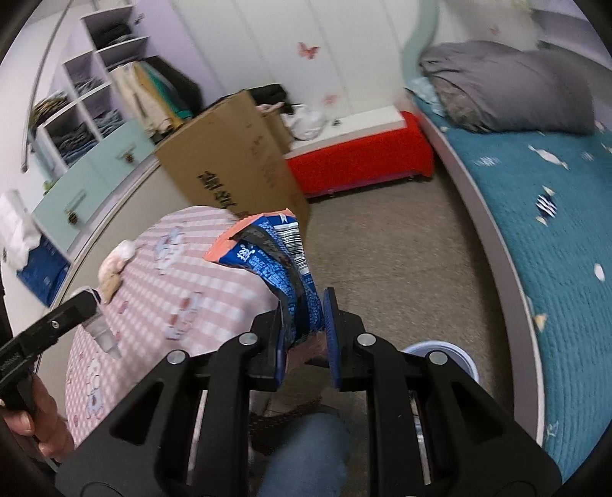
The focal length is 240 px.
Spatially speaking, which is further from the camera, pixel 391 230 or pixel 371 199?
pixel 371 199

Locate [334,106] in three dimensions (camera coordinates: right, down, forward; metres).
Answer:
(0.168, -0.812, 1.319)

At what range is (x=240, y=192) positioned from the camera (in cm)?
103.1

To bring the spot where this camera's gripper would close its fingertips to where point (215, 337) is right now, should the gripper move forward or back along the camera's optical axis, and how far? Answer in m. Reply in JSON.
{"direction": "forward", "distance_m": 0.059}

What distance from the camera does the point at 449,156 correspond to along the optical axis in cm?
76.0

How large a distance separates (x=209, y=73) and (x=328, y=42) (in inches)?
29.84

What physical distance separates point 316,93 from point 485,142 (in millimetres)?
1032

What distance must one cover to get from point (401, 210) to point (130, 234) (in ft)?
4.258

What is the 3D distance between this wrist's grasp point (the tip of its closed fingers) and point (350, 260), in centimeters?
98.1

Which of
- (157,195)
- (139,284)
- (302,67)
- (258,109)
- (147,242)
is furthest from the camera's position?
(302,67)

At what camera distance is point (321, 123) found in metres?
1.280

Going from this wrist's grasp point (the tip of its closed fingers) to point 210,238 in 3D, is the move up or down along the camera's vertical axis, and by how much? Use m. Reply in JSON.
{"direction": "up", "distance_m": 0.032}

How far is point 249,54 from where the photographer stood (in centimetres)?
109.7

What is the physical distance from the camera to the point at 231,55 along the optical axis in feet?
3.614

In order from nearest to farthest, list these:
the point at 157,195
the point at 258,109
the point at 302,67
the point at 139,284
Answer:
the point at 139,284, the point at 157,195, the point at 258,109, the point at 302,67

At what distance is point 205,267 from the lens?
26.9 centimetres

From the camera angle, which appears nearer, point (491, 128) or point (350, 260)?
point (491, 128)

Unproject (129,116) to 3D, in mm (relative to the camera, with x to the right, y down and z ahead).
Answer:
(-945, -633, 867)

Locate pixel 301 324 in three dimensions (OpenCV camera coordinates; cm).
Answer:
(-0.3, 4.0, 10.2)

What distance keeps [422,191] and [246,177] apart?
928 mm

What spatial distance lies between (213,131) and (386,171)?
2.954 feet

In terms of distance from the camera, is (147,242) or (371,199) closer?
(147,242)

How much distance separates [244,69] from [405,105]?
1024 millimetres

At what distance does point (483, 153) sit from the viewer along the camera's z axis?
23.23 inches

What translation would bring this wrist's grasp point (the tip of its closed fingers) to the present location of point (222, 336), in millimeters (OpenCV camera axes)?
(-76, 52, 57)

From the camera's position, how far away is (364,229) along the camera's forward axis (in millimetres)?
1183

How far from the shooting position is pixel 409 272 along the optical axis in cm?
91.8
